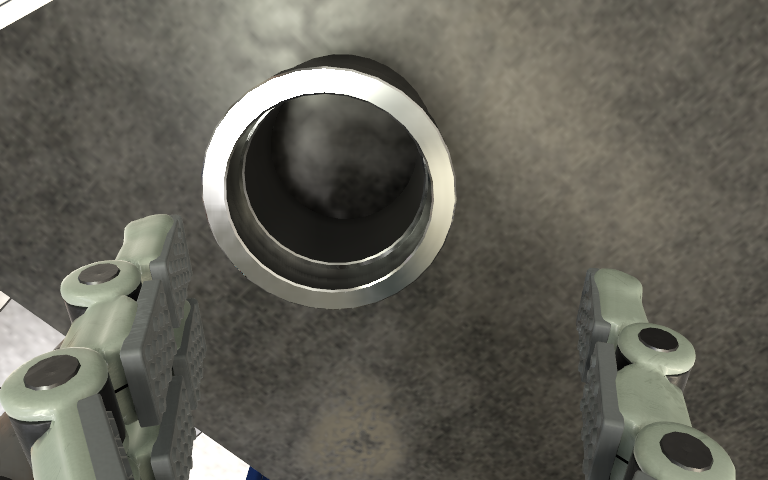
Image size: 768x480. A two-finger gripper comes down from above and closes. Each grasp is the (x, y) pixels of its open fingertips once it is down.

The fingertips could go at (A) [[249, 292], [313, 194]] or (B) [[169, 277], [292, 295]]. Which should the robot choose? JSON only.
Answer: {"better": "A", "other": "finger_hits_object"}

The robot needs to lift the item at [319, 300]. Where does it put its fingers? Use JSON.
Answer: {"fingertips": [[392, 195], [464, 217]]}

